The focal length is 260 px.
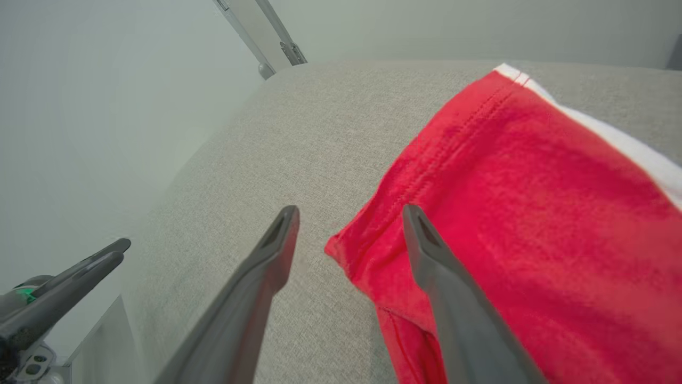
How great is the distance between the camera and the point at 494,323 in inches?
2.40

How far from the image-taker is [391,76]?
331 millimetres

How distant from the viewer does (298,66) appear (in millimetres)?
491

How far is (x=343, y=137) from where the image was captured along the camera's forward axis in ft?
0.949

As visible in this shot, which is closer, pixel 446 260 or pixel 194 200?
pixel 446 260

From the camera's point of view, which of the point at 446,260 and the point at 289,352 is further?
the point at 289,352

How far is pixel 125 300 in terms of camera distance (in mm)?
340

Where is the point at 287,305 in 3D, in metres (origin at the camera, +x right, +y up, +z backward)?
(-0.041, -0.090, -0.207)

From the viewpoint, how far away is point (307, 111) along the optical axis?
0.361m

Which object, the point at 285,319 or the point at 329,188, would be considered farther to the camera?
the point at 329,188

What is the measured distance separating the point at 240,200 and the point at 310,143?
108 mm

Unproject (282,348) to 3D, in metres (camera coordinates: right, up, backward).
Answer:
(-0.042, -0.115, -0.191)

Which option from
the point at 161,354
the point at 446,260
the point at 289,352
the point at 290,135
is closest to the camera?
the point at 446,260

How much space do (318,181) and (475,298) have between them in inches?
8.35

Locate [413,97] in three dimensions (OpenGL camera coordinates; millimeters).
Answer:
(81, 102, -285)

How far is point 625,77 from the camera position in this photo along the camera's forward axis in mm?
201

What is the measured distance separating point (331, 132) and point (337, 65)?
17.8cm

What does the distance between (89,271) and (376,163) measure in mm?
243

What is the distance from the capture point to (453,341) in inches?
2.45

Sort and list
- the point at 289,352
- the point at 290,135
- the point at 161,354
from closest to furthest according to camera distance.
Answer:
the point at 289,352, the point at 161,354, the point at 290,135

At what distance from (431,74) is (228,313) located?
1.050ft

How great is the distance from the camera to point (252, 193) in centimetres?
31.0

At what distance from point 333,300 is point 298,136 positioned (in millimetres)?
209
